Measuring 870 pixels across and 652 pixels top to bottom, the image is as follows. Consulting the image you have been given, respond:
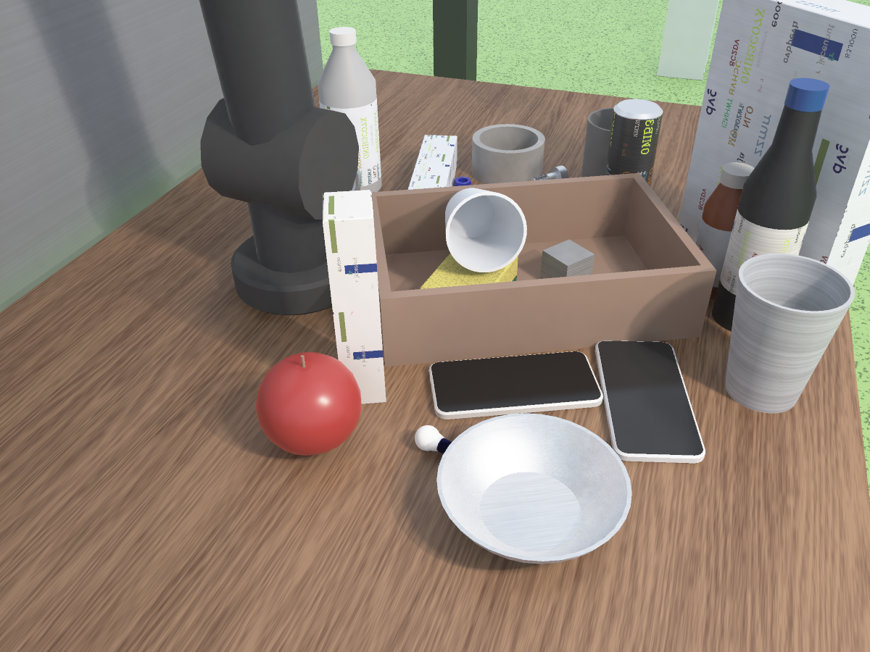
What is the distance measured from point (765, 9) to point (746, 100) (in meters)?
0.082

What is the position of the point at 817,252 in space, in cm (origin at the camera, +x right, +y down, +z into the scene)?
(35.4, -6.8, 71.0)

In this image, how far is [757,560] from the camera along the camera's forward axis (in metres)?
0.527

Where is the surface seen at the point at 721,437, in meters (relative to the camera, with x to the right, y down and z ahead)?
(0.232, 0.091, 0.621)

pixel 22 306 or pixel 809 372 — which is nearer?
pixel 809 372

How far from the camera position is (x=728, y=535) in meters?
0.544

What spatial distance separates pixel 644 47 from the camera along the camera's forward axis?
3.405 metres

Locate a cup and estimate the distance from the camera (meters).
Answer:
(484, 230), 0.806 meters

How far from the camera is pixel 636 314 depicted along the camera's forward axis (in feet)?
2.299

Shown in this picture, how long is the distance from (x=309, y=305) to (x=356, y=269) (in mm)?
192

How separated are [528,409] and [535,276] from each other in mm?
209

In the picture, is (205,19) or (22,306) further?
(22,306)

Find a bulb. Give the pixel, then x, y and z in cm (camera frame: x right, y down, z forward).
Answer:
[431, 440], at (-0.3, 8.9, 60.1)

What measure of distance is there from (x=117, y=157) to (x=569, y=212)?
1.838 ft

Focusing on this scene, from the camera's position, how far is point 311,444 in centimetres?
57.5

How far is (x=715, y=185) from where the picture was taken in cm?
80.0

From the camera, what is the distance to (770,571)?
51.9cm

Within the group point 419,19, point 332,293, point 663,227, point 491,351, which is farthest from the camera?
point 419,19

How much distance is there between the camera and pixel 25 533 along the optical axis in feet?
1.814
